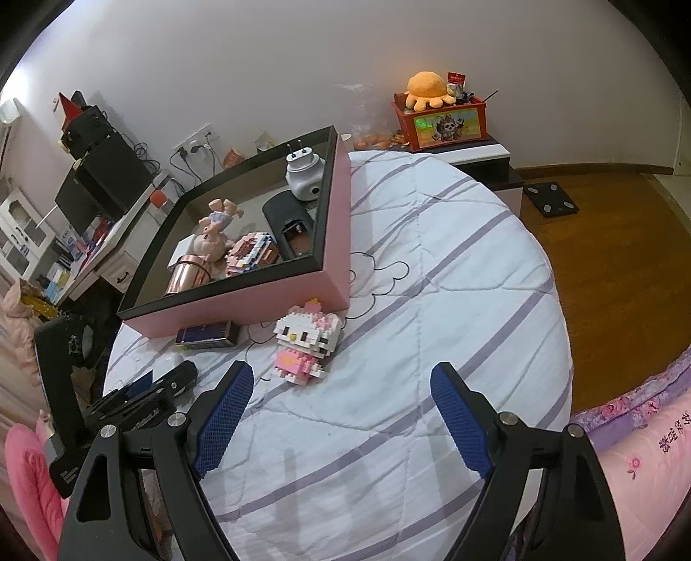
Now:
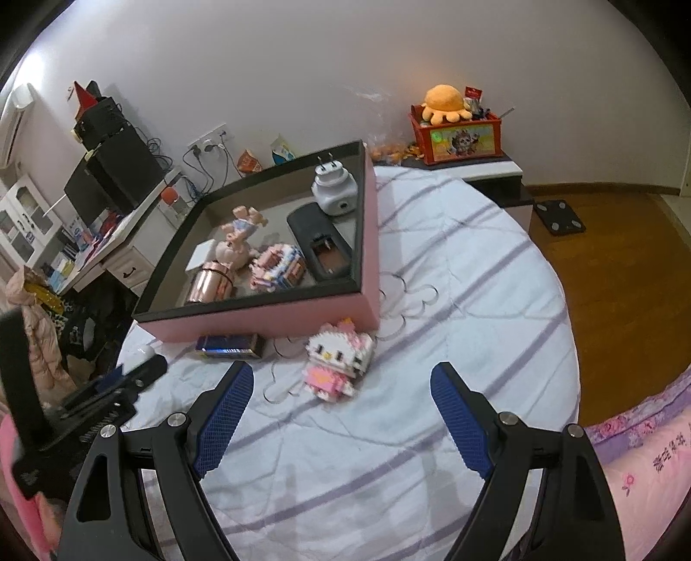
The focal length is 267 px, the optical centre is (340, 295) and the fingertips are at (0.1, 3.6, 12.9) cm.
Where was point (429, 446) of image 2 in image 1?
[402, 430]
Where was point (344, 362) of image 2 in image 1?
[309, 342]
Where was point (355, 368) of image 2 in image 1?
[321, 348]
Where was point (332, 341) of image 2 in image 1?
[297, 322]
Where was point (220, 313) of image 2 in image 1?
[194, 303]
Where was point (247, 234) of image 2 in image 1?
[222, 225]
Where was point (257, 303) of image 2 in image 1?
[226, 289]
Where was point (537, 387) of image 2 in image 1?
[520, 364]
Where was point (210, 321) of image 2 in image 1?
[187, 312]
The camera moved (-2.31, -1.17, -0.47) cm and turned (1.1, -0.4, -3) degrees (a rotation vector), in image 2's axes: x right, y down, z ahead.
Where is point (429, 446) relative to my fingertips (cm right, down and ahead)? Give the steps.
In image 1: (402, 430)
Lens distortion: too large to triangulate
Depth ≈ 14.1 cm
Right of the camera ≈ 5.6 cm
Down from the camera ≈ 9.4 cm
Offset = (right, down, depth) − fingertips = (5.6, 9.4, 14.1) − (0.1, 3.6, 12.9) = (5.5, 5.8, 1.2) cm
Would the fingertips close on that exact spot? no
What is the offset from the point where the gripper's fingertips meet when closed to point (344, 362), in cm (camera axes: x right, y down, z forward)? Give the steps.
In image 1: (309, 342)
Lens distortion: small
Without the rotation = (309, 342) rotated by (-1.1, 0.4, 3) degrees = (308, 346)
Parallax in x = 308 − 344 = -36 px
Pixels from centre = 308 − 340 = -32 px
Depth = (focal length × move right − pixels from centre × move ahead) / parallax = (267 × (-2.31) − (-32) × (-0.47)) / (-36) = (-616.77 − 15.04) / (-36) = -631.81 / (-36) = 17.6 cm
Right of the camera = (x − centre x) × depth / focal length = (344 − 340) × 17.6 / 267 = 0.3 cm
Down from the camera = (y − centre y) × depth / focal length = (362 − 295) × 17.6 / 267 = 4.4 cm
Offset = (right, down, depth) − fingertips = (0.3, 4.4, 17.6) − (0.1, 3.6, 12.9) = (0.2, 0.8, 4.7) cm
Would the fingertips close on that exact spot? no
